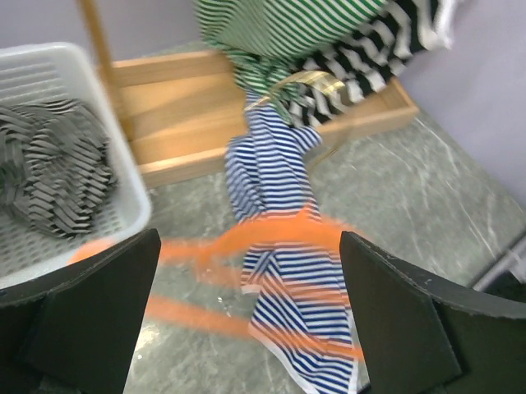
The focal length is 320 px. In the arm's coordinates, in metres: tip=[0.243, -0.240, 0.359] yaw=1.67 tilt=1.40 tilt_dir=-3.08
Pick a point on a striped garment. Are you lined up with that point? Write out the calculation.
Striped garment: pixel (57, 180)
Spot straight below the gripper: (209, 331)
Error right in the image ~ -0.220 m
Error up in the image ~ 0.169 m
Image right, in the arm's axes = (cos(yaw), sin(yaw)) = (cos(1.67), sin(1.67)) = (-0.099, 0.995)
Image up, in the arm's axes = (-sin(yaw), cos(yaw)) = (-0.995, -0.099)
Move = error right * image right + error up * image up = -0.220 * (-0.099, 0.995) + 0.169 * (-0.995, -0.099) = (-0.146, -0.236) m
Target = tip + move = (0.243, -0.240) + (-0.146, -0.236) = (0.097, -0.476) m
Length of the move = sqrt((-0.146)**2 + (-0.236)**2) = 0.278 m
Lined up (within 0.02 m)? 0.278 >= 0.02, so no
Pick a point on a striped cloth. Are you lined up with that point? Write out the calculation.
Striped cloth: pixel (267, 180)
Spot straight below the gripper: (209, 331)
Error right in the image ~ 0.065 m
Error up in the image ~ 0.212 m
Image right, in the arm's axes = (cos(yaw), sin(yaw)) = (cos(1.67), sin(1.67)) = (-0.099, 0.995)
Image up, in the arm's axes = (-sin(yaw), cos(yaw)) = (-0.995, -0.099)
Move = error right * image right + error up * image up = 0.065 * (-0.099, 0.995) + 0.212 * (-0.995, -0.099) = (-0.217, 0.044) m
Target = tip + move = (0.243, -0.240) + (-0.217, 0.044) = (0.026, -0.196) m
Length of the move = sqrt((-0.217)**2 + 0.044**2) = 0.221 m
Lined up (within 0.02 m)? 0.221 >= 0.02, so no
